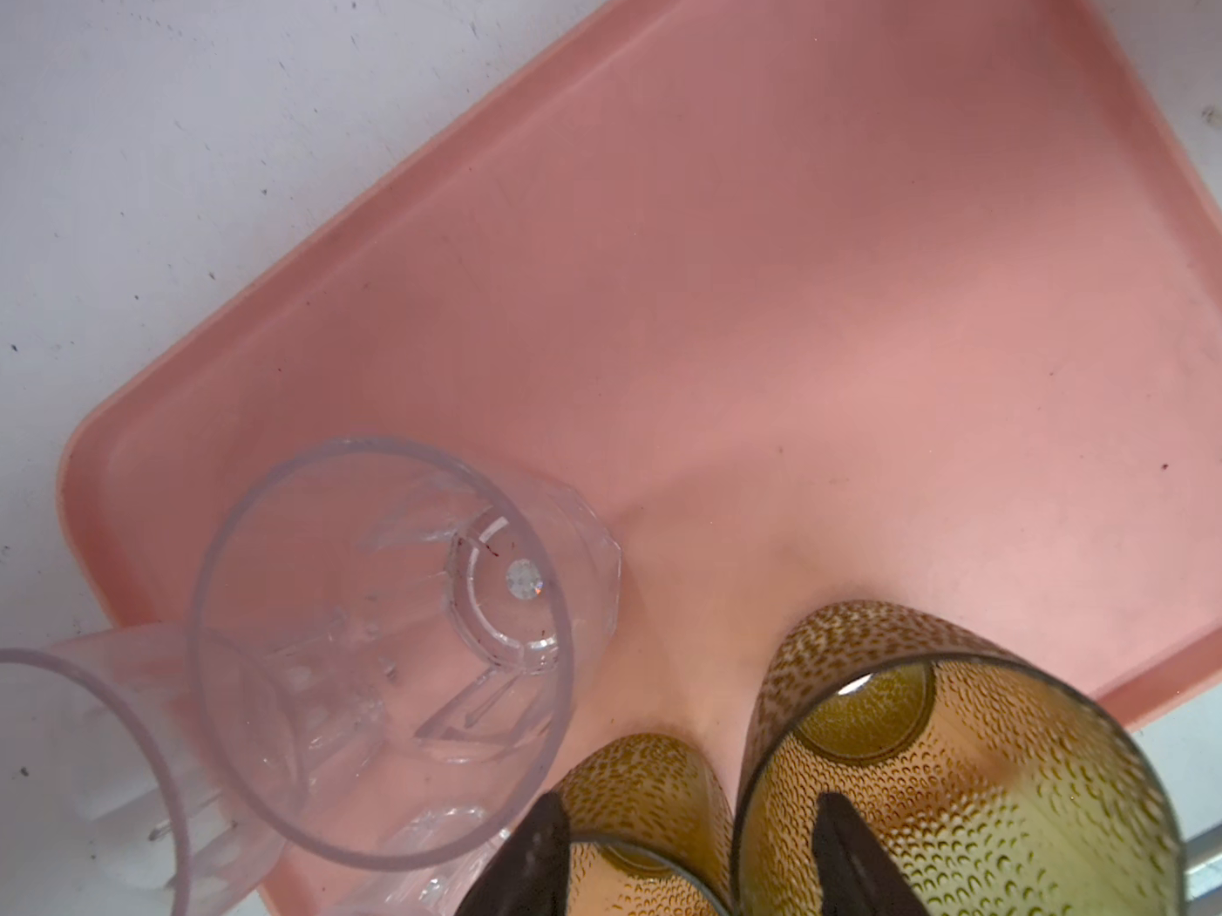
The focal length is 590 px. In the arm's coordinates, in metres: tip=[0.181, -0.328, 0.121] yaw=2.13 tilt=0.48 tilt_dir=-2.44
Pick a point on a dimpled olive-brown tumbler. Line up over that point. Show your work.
Dimpled olive-brown tumbler: at (653, 810)
Where the gripper would land: (711, 658)
Gap right in the image ≈ -0.012 m
Gap up in the image ≈ -0.019 m
Image right, in the arm's axes = (cos(yaw), sin(yaw)) = (cos(2.13), sin(2.13)) = (-0.531, 0.848)
Image up, in the arm's axes = (-sin(yaw), cos(yaw)) = (-0.848, -0.531)
Move = gap right · image right + gap up · image up = -0.012 · (-0.531, 0.848) + (-0.019) · (-0.848, -0.531) = (0.022, 0.000) m
Goal = tip + move = (0.181, -0.328) + (0.022, 0.000) = (0.203, -0.328) m
Length of the move = √(0.022² + 0.000²) = 0.022 m
Lined up before the move (within 0.02 m)? 0.022 ≥ 0.02, so no
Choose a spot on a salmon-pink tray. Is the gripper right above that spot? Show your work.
Salmon-pink tray: at (816, 266)
Where the gripper would land: (711, 658)
Gap right in the image ≈ 0.036 m
Gap up in the image ≈ 0.123 m
Image right, in the arm's axes = (cos(yaw), sin(yaw)) = (cos(2.13), sin(2.13)) = (-0.531, 0.848)
Image up, in the arm's axes = (-sin(yaw), cos(yaw)) = (-0.848, -0.531)
Move = gap right · image right + gap up · image up = 0.036 · (-0.531, 0.848) + 0.123 · (-0.848, -0.531) = (-0.123, -0.035) m
Goal = tip + move = (0.181, -0.328) + (-0.123, -0.035) = (0.058, -0.363) m
Length of the move = √((-0.123)² + (-0.035)²) = 0.128 m
Lined up (within 0.02 m)? 0.128 ≥ 0.02, so no
